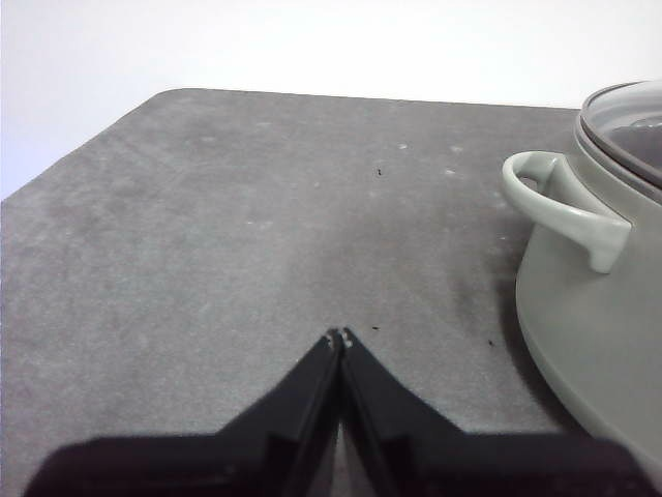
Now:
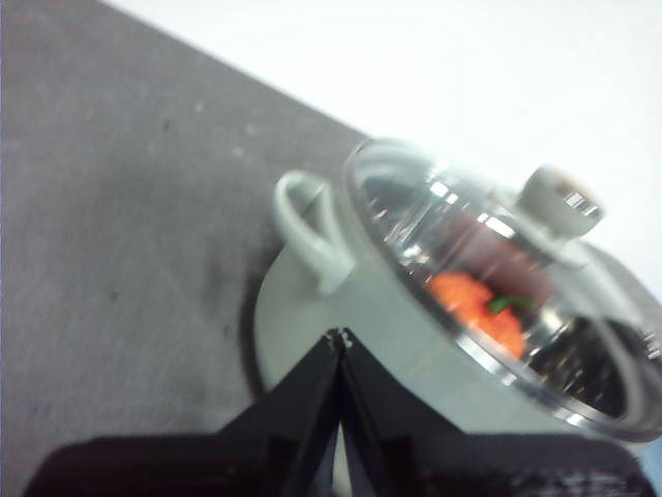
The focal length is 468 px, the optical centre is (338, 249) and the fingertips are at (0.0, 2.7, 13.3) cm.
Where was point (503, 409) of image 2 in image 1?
out of view
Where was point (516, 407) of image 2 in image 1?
out of view
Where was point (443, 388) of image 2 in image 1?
out of view
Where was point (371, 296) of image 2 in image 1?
out of view
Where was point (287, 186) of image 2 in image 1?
[514, 167]
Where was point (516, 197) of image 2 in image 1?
out of view
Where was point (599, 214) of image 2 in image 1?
out of view
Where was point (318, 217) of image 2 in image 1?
[563, 189]
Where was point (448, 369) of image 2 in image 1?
out of view
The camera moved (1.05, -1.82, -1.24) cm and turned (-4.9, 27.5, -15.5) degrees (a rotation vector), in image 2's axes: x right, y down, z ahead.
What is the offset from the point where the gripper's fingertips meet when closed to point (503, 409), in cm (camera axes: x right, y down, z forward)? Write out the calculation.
Match in image 1: out of view, so can't triangulate
Depth: about 20.8 cm
Right of the camera = (x - centre x) * depth / focal length = (503 - 338) * 20.8 / 468 = 7.3 cm
Down from the camera = (y - centre y) * depth / focal length = (409 - 249) * 20.8 / 468 = 7.1 cm
Offset = (right, down, depth) - fingertips = (7.3, 7.1, 20.8) - (0.0, 2.7, 13.3) = (7.3, 4.4, 7.5) cm
Between the fingers? no
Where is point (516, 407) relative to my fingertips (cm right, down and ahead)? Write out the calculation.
Match in image 1: out of view, so can't triangulate
Depth: about 20.6 cm
Right of the camera = (x - centre x) * depth / focal length = (516 - 338) * 20.6 / 468 = 7.8 cm
Down from the camera = (y - centre y) * depth / focal length = (407 - 249) * 20.6 / 468 = 7.0 cm
Offset = (right, down, depth) - fingertips = (7.8, 7.0, 20.6) - (0.0, 2.7, 13.3) = (7.8, 4.3, 7.3) cm
Between the fingers? no
